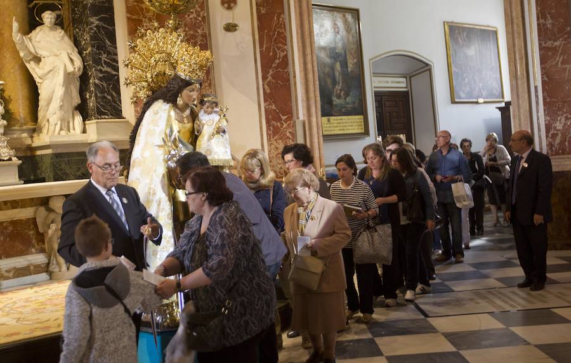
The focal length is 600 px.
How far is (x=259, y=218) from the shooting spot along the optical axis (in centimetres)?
378

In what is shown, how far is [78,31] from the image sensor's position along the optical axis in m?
6.93

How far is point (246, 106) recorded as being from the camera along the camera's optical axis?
789 centimetres

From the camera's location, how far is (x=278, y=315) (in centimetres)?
476

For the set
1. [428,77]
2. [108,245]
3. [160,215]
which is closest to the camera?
[108,245]

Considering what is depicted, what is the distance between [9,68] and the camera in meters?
6.67

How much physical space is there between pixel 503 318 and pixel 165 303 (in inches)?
112

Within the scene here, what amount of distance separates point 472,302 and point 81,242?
13.9 ft

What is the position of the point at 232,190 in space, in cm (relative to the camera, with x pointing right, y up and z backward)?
(-32, -6, -367)

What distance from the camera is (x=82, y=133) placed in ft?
22.4

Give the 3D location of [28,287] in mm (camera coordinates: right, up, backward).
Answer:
(-2590, -1070, -6031)

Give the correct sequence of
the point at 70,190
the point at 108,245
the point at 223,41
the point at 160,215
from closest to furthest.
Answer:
the point at 108,245 < the point at 160,215 < the point at 70,190 < the point at 223,41

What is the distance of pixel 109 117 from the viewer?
6855 millimetres

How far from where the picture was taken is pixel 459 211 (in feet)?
26.3

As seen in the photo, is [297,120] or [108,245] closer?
[108,245]

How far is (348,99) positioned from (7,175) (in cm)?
860

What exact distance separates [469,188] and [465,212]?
1.69 feet

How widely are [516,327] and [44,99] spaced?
5.34 meters

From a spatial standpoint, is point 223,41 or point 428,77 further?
point 428,77

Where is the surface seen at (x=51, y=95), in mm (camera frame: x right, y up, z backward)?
(-2617, 960, -6688)

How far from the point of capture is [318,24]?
42.4 ft

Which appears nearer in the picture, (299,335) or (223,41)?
(299,335)

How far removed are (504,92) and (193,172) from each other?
15600 millimetres
